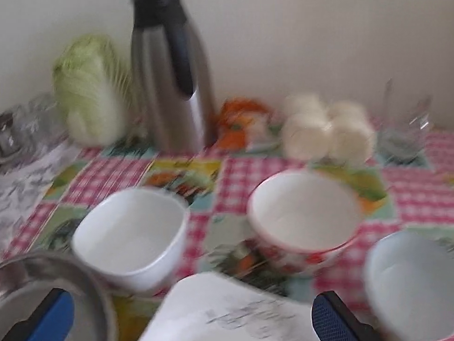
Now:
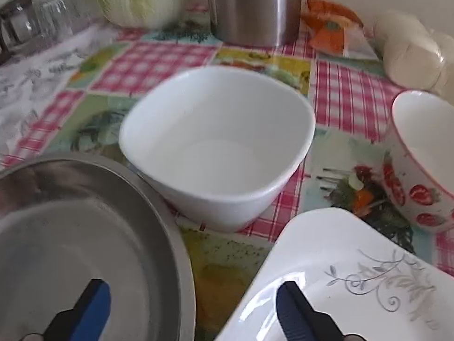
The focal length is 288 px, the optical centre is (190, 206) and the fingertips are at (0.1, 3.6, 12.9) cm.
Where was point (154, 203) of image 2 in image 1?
[96, 280]
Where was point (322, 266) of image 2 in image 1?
[201, 311]
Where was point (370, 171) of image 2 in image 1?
[254, 242]
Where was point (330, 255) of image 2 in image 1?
[206, 304]
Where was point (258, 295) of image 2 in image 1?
[155, 330]
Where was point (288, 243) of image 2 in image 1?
[173, 298]
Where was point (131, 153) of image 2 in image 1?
[79, 252]
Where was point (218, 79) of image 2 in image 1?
[133, 197]
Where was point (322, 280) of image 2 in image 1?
[201, 321]
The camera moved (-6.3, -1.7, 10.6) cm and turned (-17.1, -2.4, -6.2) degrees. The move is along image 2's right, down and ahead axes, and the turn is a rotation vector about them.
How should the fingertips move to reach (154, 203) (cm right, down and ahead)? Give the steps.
In image 1: (96, 280)
Lens distortion: too large to triangulate
Depth ~ 17.1 cm
Right of the camera = (x - centre x) * depth / focal length = (154 - 190) * 17.1 / 288 = -2.1 cm
Down from the camera = (y - centre y) * depth / focal length = (203 - 206) * 17.1 / 288 = -0.2 cm
Offset = (right, down, depth) - fingertips = (-2.1, -0.2, 17.1) - (0.1, 3.6, 12.9) = (-2.2, -3.8, 4.2) cm
If I closed now, would that point be between the fingertips? no
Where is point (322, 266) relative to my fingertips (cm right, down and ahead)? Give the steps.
In image 1: (201, 311)
Lens distortion: too large to triangulate
Depth ~ 15.3 cm
Right of the camera ~ 7.7 cm
Down from the camera ~ 3.5 cm
Offset = (right, down, depth) - fingertips = (7.7, 3.5, 15.3) - (0.1, 3.6, 12.9) = (7.6, -0.1, 2.4) cm
If I closed now, would that point be between the fingertips? no
